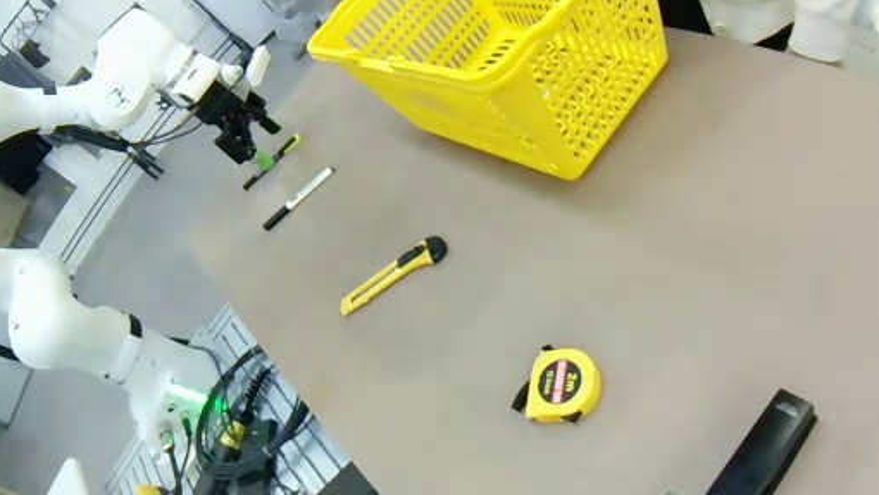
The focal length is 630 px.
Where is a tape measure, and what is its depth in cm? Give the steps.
Pixel: (559, 392)
Edges: (544, 422), (581, 351)
Span in pixels = √((581 - 544)² + (422 - 351)²) = 80 px
True span ≈ 6.4 cm
Distance from the camera = focal length × true span / span in pixels = 630 × 6.4 / 80 = 50.4 cm
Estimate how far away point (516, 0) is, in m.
0.72
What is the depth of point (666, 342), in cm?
49.3
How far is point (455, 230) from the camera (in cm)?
68.1
